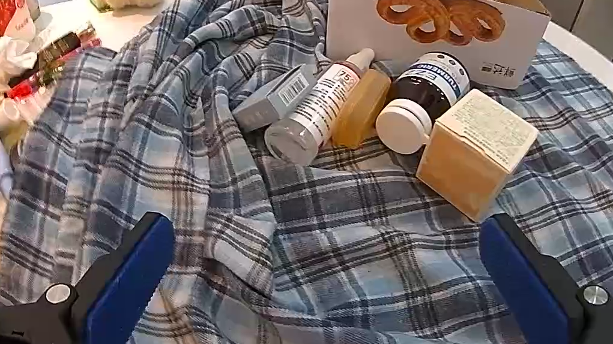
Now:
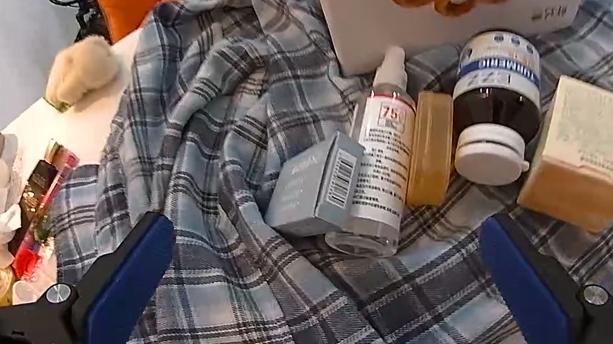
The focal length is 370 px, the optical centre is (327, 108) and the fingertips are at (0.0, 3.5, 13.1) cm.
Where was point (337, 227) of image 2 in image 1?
[277, 117]
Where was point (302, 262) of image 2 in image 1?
[242, 142]
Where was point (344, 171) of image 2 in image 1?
[297, 86]
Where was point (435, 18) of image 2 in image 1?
[405, 37]
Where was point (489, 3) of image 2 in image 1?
[449, 41]
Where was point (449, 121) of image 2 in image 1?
[383, 91]
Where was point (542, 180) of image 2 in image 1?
[433, 147]
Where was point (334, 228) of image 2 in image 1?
[274, 118]
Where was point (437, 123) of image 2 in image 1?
[373, 87]
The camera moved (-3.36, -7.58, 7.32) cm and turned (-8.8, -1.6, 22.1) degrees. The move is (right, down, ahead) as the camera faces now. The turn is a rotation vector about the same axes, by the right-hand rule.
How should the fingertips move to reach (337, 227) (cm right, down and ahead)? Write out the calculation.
Same point in image 1: (277, 117)
Lens distortion: small
With the camera's turn undone = (277, 117) rotated by (8.8, 1.6, -22.1) degrees = (283, 78)
Disparity in y = 78 - 227 = -149 px
Pixels from centre = 78 - 108 = -30 px
Depth = (focal length * move down - pixels from centre * move ahead) / disparity = (370 * (-7.58) - (-30) * 7.32) / (-149) = (-2804.6 - (-219.6)) / (-149) = -2585 / (-149) = 17.3 cm
Right of the camera: about 0.5 cm
Down from the camera: about 5.8 cm
Offset = (right, down, depth) - fingertips = (0.5, 5.8, 17.3) - (0.0, 3.5, 13.1) = (0.5, 2.3, 4.2) cm
Between the fingers? no
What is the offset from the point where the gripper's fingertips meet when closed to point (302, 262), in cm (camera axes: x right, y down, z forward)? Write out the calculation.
Same point in image 1: (242, 142)
Lens distortion: small
With the camera's turn undone = (242, 142) rotated by (8.8, 1.6, -22.1) degrees = (261, 114)
Disparity in y = 114 - 262 = -148 px
Pixels from centre = 114 - 108 = 6 px
Depth = (focal length * move down - pixels from centre * move ahead) / disparity = (370 * (-7.58) - 6 * 7.32) / (-148) = (-2804.6 - 43.92) / (-148) = -2848.52 / (-148) = 19.2 cm
Right of the camera: about -1.4 cm
Down from the camera: about 8.5 cm
Offset = (right, down, depth) - fingertips = (-1.4, 8.5, 19.2) - (0.0, 3.5, 13.1) = (-1.4, 5.0, 6.1) cm
Between the fingers? no
